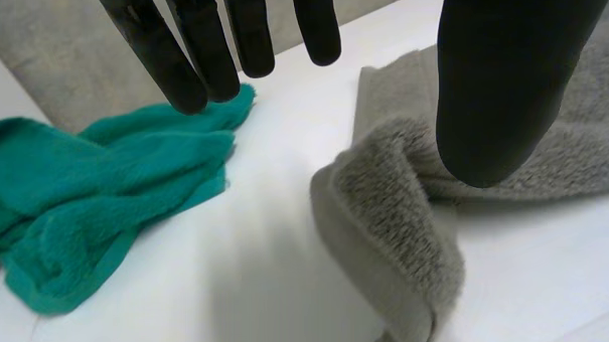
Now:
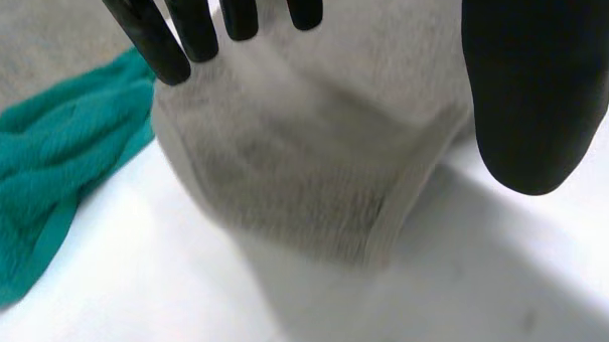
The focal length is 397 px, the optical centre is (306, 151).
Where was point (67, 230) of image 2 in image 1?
[125, 258]
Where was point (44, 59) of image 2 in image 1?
[139, 73]
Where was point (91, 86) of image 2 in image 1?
[177, 119]
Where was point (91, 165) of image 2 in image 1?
[162, 202]
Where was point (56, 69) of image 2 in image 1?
[145, 84]
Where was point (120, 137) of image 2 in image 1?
[193, 181]
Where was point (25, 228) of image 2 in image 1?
[93, 249]
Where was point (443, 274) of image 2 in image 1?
out of view
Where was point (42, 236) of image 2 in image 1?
[104, 259]
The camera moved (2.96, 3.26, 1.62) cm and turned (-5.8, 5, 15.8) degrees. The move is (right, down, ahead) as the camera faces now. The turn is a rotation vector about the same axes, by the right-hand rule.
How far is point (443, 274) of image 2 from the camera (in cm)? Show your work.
Same point in image 1: out of view, so can't triangulate
Estimated depth ≈ 15.2 cm
